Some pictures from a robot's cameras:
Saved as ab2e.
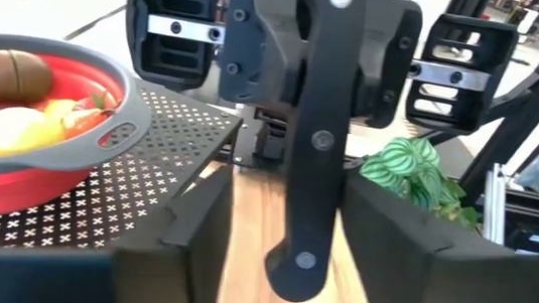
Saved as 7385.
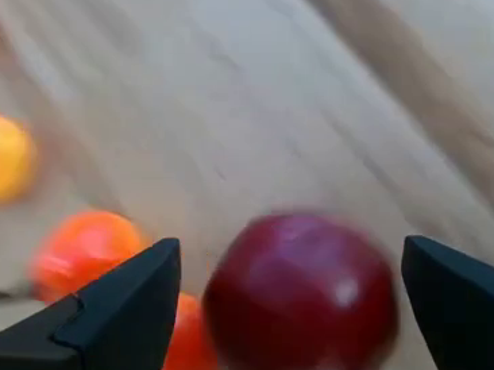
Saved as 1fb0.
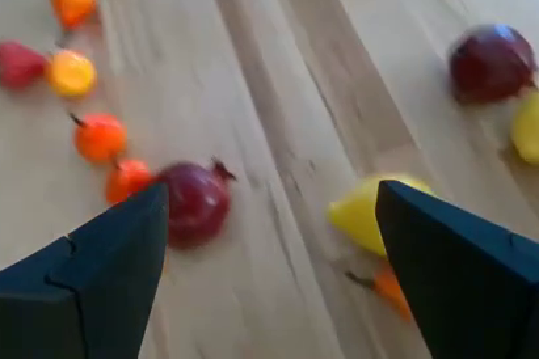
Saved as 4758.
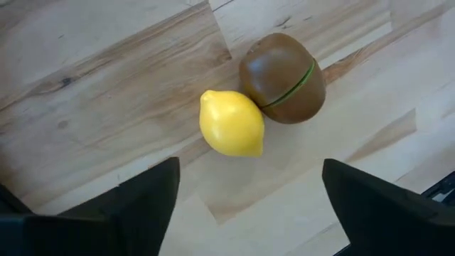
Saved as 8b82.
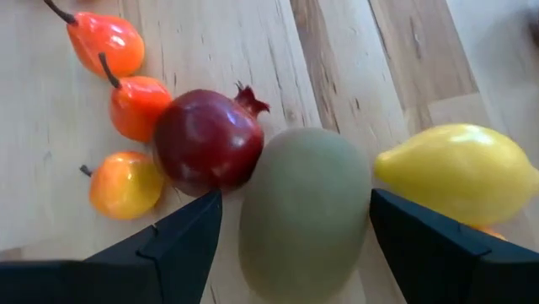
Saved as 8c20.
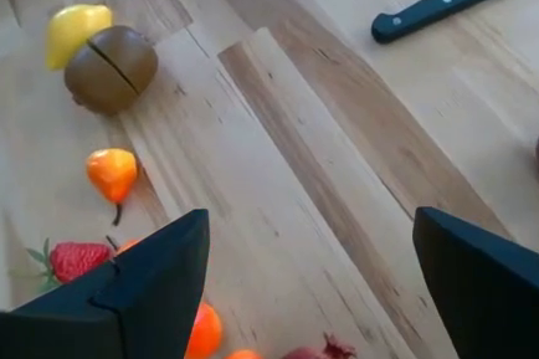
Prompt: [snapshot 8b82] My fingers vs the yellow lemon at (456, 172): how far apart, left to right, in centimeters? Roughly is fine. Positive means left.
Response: -6

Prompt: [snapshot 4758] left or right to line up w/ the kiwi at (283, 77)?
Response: right

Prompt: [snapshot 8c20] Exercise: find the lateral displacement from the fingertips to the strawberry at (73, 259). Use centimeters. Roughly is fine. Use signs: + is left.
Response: 14

